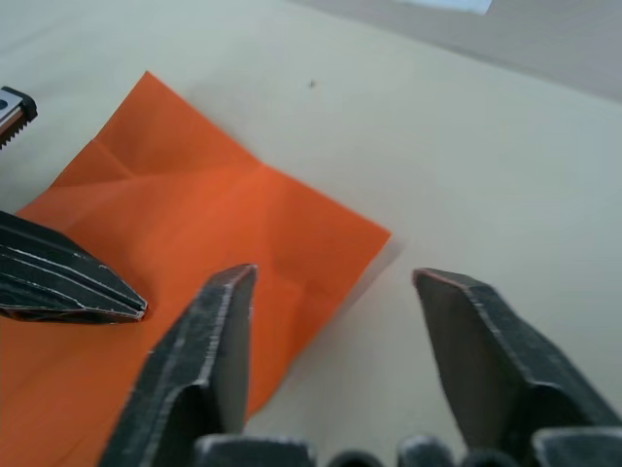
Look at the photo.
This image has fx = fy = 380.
Between point (161, 131) and point (138, 269), the one that lies farther from the camera is point (161, 131).
Between point (140, 222) and point (292, 276), the one that lies farther from the camera is point (140, 222).
Between point (332, 81) and point (41, 242), the one that lies farther from the camera is point (332, 81).
